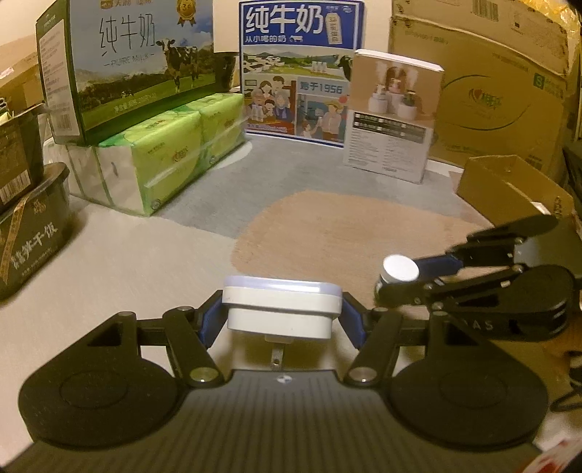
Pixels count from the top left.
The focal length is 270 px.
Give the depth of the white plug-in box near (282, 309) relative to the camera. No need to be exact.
0.12 m.
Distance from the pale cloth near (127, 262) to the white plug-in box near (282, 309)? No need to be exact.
0.20 m.
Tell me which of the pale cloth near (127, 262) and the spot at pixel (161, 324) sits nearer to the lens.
The spot at pixel (161, 324).
